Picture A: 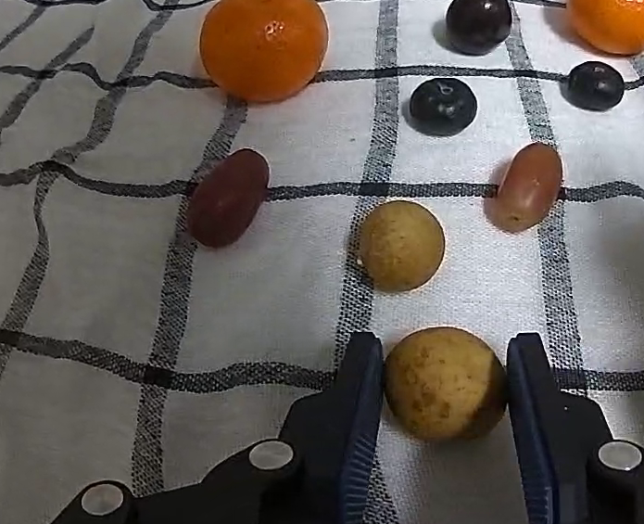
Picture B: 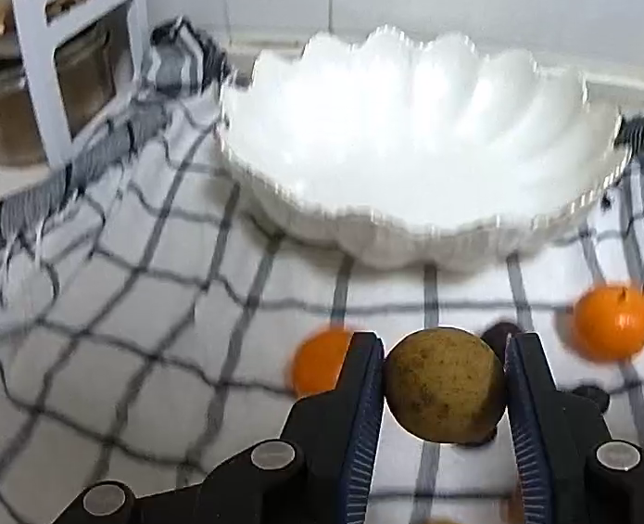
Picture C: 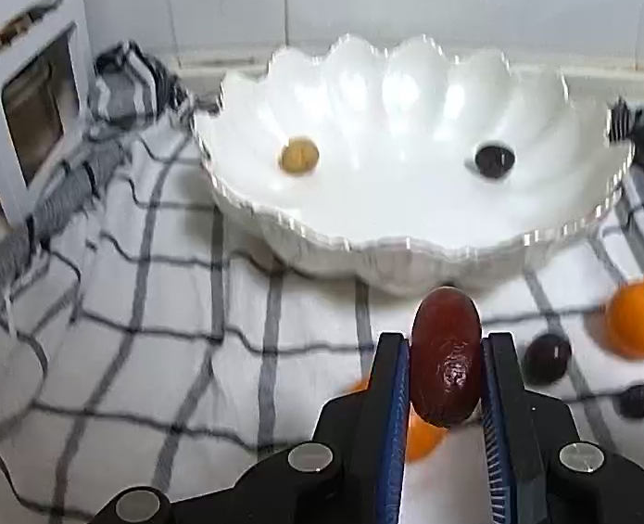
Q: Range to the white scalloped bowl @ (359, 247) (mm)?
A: about 263 millimetres
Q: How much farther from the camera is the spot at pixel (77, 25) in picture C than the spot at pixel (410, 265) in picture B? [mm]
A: 76 millimetres
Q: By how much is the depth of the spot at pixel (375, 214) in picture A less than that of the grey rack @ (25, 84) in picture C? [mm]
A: 238 millimetres
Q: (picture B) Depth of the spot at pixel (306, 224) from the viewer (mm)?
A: about 312 millimetres
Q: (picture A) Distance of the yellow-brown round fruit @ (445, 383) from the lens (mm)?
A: about 110 millimetres
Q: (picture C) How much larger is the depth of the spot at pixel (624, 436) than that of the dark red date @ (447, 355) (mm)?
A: about 123 millimetres
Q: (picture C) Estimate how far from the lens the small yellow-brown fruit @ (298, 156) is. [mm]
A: about 399 millimetres
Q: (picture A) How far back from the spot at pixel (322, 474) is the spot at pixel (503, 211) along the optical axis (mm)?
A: about 74 millimetres
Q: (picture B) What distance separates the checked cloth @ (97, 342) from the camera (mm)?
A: about 310 millimetres
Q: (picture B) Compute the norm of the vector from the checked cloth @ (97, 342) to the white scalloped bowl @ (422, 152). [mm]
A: about 279 millimetres
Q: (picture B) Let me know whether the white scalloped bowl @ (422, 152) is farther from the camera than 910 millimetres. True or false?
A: false
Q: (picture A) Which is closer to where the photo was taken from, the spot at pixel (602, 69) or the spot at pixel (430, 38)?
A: the spot at pixel (602, 69)
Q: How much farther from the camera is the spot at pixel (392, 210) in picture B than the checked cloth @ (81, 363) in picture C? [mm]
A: 87 millimetres
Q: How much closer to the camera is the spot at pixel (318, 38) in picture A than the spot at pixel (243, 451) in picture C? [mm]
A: 67 millimetres
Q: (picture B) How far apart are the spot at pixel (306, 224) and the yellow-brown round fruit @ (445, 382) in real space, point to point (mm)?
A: about 207 millimetres
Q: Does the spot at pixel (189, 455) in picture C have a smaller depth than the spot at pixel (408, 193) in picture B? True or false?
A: true
